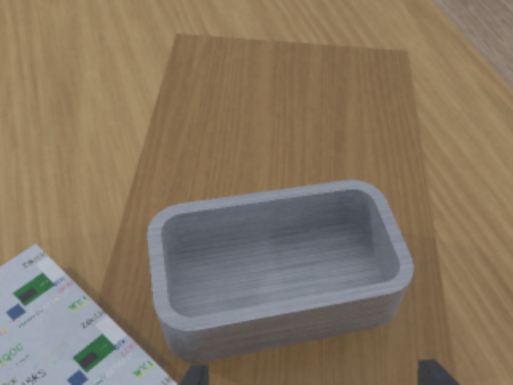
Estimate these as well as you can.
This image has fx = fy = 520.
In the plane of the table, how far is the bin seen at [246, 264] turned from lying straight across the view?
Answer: 11°
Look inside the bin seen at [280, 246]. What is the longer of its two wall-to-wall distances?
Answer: 129 millimetres
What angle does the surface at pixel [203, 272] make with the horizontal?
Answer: 0°
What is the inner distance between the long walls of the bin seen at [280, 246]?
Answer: 69 millimetres
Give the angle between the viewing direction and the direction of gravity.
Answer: 41°
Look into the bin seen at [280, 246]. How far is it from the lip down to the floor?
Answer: 34 millimetres
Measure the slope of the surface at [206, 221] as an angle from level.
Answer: 90°
